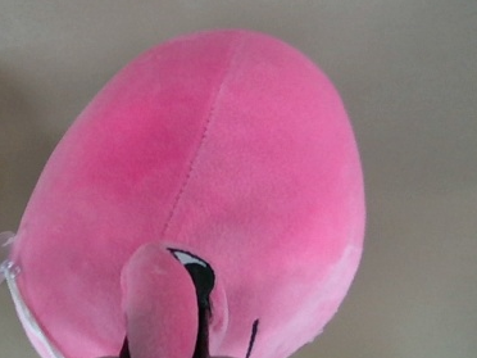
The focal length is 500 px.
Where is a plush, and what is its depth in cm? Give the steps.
Location: (213, 154)
Edges: (81, 114), (308, 341)
Size in the image = √((308 - 81)² + (341 - 114)²) = 321 px
Real size ≈ 11.0 cm
Depth = focal length × real size / size in the image = 500 × 11.0 / 321 = 17.1 cm
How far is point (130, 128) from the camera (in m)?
0.168
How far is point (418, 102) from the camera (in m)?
0.450
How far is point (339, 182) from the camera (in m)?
0.173
